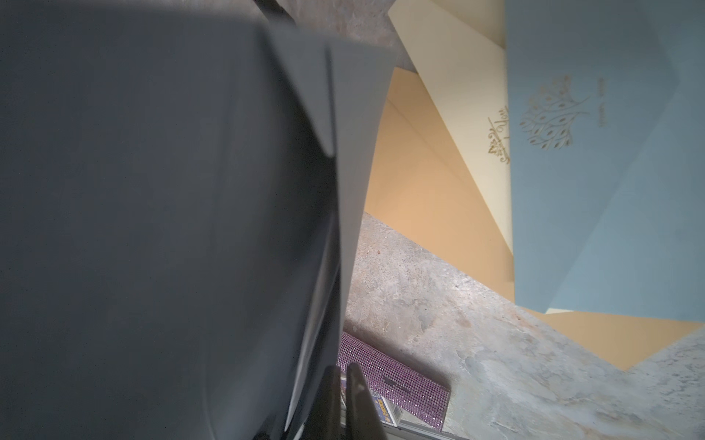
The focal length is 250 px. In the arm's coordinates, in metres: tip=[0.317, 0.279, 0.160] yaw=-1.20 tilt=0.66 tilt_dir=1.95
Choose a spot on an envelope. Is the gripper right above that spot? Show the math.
Envelope: pixel (424, 197)
Going straight down, the gripper lands at: (455, 231)
Gap right in the image: about -0.028 m
Gap up in the image: about 0.021 m
Image right, in the arm's axes = (cos(yaw), sin(yaw)) = (cos(-1.20), sin(-1.20)) = (0.362, -0.932)
Image up, in the arm's axes = (-sin(yaw), cos(yaw)) = (0.932, 0.362)
Move = gap right * image right + gap up * image up = -0.028 * (0.362, -0.932) + 0.021 * (0.932, 0.362) = (0.009, 0.034) m
Goal = tip + move = (0.317, 0.279) + (0.009, 0.034) = (0.326, 0.313) m
Length of the move = sqrt(0.009^2 + 0.034^2) = 0.035 m
Lined up (within 0.02 m)? 0.035 >= 0.02, so no
